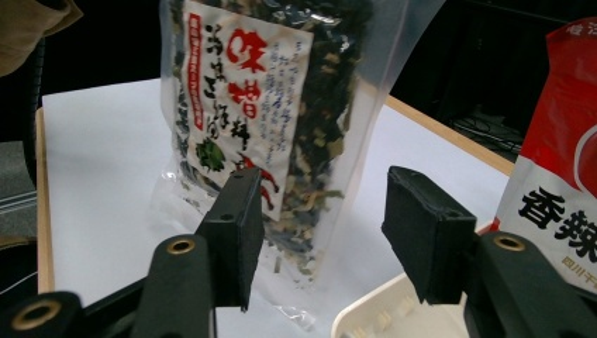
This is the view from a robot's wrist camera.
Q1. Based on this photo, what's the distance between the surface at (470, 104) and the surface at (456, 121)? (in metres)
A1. 0.149 metres

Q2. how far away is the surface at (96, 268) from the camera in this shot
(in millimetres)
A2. 265 millimetres

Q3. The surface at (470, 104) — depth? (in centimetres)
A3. 195.1 centimetres

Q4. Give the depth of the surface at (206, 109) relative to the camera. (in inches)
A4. 8.2 inches

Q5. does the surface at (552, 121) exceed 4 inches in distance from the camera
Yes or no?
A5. yes

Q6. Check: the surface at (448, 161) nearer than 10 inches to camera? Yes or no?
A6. no

